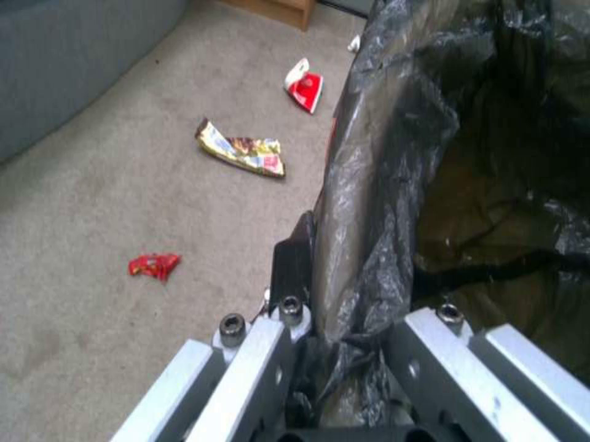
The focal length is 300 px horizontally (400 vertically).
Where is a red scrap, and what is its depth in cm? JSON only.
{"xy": [153, 266], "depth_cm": 47.2}
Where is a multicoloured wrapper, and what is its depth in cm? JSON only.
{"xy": [243, 150], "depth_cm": 65.2}
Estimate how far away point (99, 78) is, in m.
0.658
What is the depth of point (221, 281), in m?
0.486
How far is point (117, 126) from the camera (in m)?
0.629
